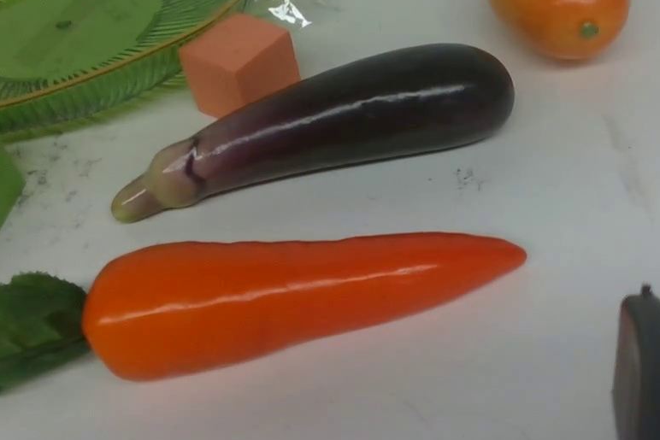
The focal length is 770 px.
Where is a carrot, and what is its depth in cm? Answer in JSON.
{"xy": [198, 305], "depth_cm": 24.8}
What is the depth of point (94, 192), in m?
0.333
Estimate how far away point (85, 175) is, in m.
0.340
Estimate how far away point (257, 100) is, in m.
0.319
